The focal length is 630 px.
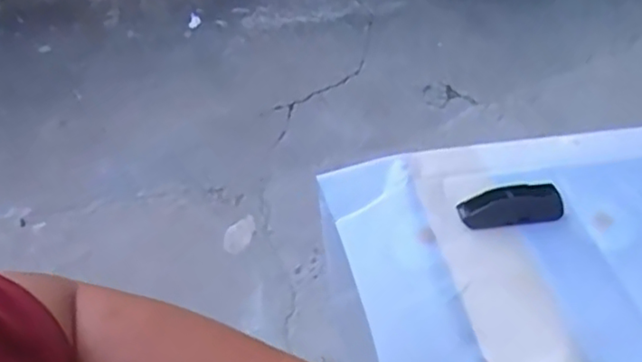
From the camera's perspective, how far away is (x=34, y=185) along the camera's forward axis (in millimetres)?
1081

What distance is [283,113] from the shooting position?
122.8 cm

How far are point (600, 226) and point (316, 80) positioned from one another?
2.956 feet

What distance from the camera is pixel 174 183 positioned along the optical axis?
1.11 meters

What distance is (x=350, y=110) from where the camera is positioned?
1242mm

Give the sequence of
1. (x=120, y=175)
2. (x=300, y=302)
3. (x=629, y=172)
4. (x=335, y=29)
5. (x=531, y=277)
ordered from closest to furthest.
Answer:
(x=531, y=277)
(x=629, y=172)
(x=300, y=302)
(x=120, y=175)
(x=335, y=29)

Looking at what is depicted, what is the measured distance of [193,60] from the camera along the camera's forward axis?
1317mm

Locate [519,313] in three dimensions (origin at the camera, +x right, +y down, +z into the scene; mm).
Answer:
(126, 84, 403)

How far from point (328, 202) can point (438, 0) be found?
1.09 metres

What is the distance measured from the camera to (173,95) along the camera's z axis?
125.1 cm

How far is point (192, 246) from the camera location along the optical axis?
3.362 feet

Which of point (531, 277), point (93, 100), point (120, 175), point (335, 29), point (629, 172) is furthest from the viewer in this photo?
point (335, 29)

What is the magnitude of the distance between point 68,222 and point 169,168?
19.1cm

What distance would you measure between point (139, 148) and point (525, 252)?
85.6cm

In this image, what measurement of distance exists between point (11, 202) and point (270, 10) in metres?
0.71

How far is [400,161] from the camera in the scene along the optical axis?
503mm

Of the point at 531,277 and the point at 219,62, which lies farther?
the point at 219,62

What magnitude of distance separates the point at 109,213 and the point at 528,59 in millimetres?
900

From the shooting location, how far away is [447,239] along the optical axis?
0.45m

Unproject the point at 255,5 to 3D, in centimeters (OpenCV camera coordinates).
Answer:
(-15.1, -40.4, 146.2)

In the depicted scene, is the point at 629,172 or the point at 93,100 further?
the point at 93,100

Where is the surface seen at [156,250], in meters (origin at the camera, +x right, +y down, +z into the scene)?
(-0.266, 0.112, 1.026)

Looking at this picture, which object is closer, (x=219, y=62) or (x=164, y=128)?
(x=164, y=128)
